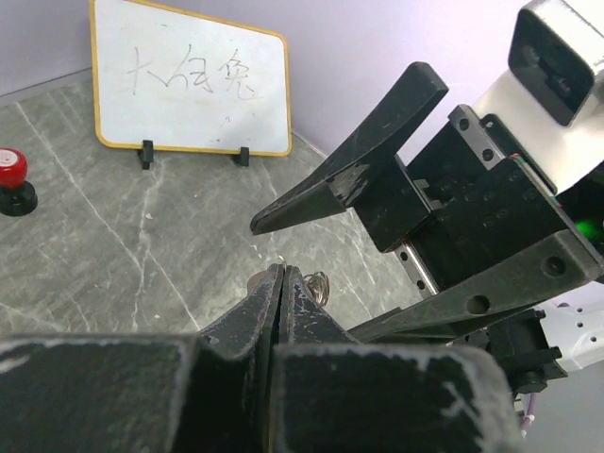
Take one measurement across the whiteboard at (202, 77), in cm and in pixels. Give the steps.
Real size ≈ 29.5 cm
Opposite edges: (93, 72), (287, 82)
Size in pixels = √((287 − 93)² + (82 − 72)²) = 194 px
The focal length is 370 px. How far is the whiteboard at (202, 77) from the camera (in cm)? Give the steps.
Depth = focal length × real size ÷ size in pixels = 370 × 29.5 ÷ 194 = 56.3 cm
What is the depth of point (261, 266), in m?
0.51
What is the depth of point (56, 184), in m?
0.46
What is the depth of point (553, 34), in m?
0.13
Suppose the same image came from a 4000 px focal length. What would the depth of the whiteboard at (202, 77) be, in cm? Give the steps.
Depth = focal length × real size ÷ size in pixels = 4000 × 29.5 ÷ 194 = 608.2 cm
